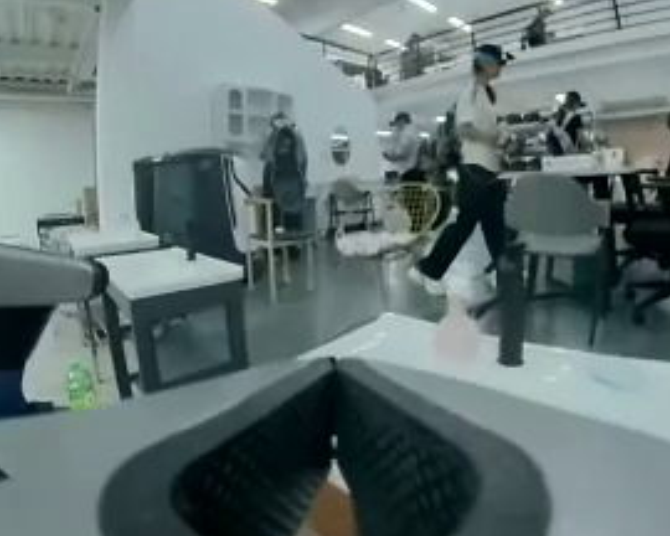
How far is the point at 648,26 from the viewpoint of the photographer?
11.868 feet

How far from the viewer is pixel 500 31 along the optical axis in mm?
5589

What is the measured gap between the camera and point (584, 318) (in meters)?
1.814

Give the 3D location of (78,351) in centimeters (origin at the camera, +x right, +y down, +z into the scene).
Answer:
(-169.5, 62.5, 229.7)

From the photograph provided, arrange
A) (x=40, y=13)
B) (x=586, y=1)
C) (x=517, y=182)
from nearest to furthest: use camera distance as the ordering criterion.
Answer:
1. (x=517, y=182)
2. (x=40, y=13)
3. (x=586, y=1)

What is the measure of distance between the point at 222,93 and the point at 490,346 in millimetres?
3942

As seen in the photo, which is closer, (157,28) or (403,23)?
(157,28)

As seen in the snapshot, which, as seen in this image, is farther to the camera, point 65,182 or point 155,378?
point 65,182

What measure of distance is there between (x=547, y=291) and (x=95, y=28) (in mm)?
4551

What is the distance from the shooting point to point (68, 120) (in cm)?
454.7

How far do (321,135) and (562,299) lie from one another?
3.624m

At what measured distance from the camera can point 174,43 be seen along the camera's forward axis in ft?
10.485

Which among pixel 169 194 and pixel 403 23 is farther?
pixel 403 23

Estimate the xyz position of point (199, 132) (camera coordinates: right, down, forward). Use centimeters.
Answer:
(-142.6, -135.7, 359.3)

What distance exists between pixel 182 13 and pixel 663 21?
6460 millimetres

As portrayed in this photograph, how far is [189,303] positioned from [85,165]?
493.8 cm

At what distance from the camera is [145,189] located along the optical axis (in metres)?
2.847

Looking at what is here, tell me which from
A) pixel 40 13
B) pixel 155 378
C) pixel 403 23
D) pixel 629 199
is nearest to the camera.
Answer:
pixel 155 378

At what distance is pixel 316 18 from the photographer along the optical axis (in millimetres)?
7387

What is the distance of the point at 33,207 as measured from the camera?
4.468 metres

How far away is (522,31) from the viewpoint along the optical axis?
17.130ft

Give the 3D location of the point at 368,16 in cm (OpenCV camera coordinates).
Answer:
(79.4, -587.3, 748.1)

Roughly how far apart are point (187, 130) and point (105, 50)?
1.199 metres
